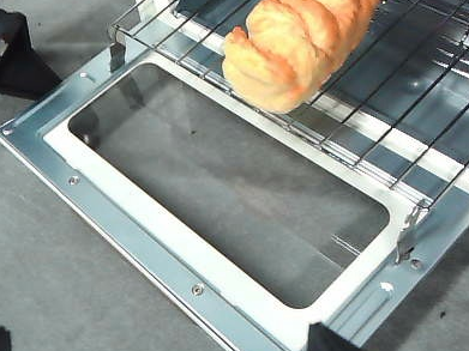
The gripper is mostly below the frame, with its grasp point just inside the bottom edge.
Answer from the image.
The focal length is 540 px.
**Within 5 cm, is the end effector aimed at the bread @ (305,29)? (Y/N)**
N

**gripper pushed 50 cm where it points... still short of the bread @ (305,29)? (Y/N)**
N

